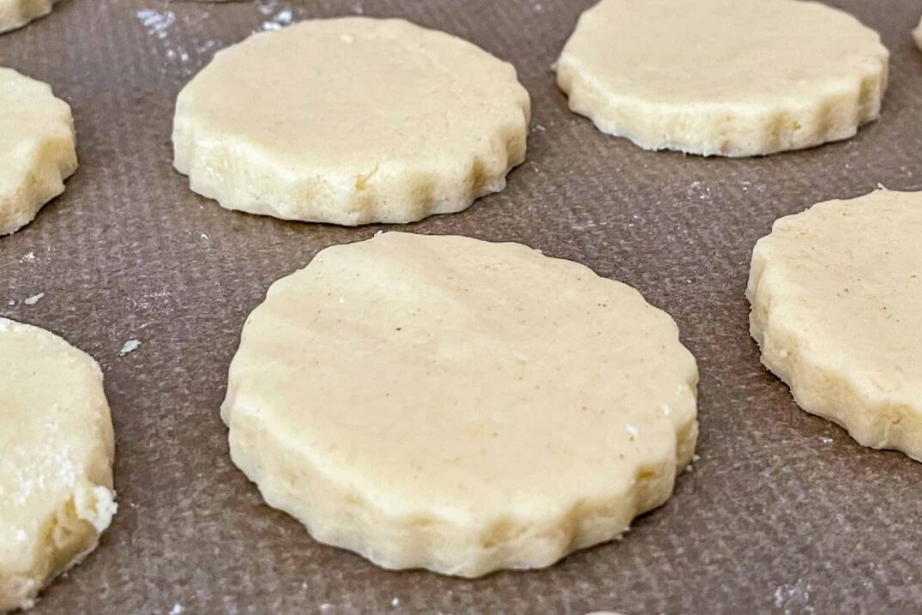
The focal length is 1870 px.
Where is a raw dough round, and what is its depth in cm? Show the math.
Position in the image: (460, 402)
Edge pixels: (230, 389), (695, 419)
Size in pixels = sqrt((695 - 230)^2 + (419 - 389)^2) = 466 px
True size ≈ 6.1 cm
Distance = focal length * true size / size in pixels = 1870 * 6.1 / 466 = 24.5 cm
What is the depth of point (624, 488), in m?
0.235
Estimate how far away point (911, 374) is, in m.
0.253
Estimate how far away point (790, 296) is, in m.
0.266
